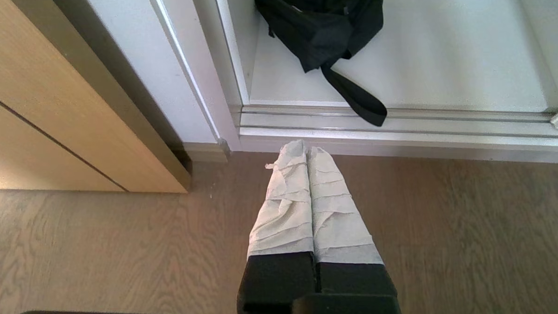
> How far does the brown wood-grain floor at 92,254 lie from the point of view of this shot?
68.9 cm
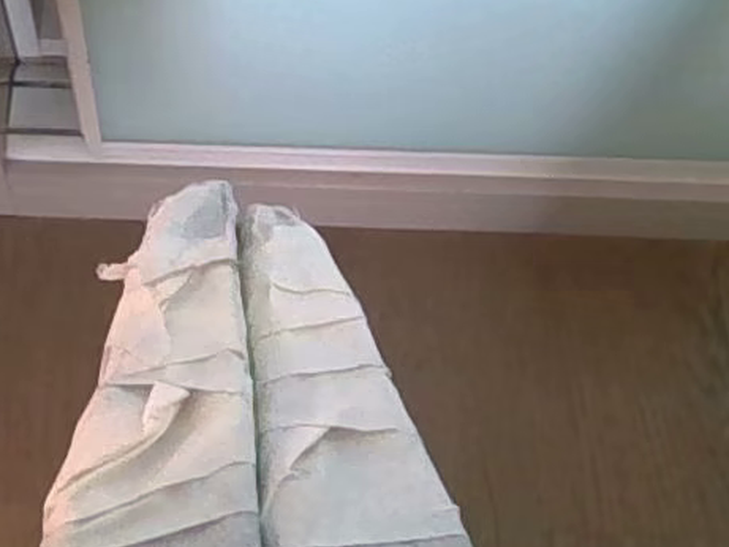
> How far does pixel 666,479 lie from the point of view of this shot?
76.2 cm
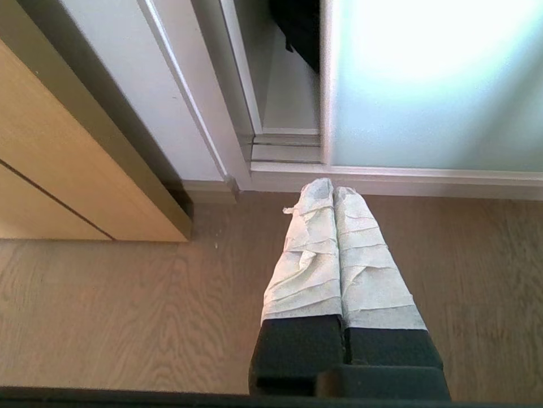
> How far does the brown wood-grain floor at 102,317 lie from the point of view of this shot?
71.7 cm
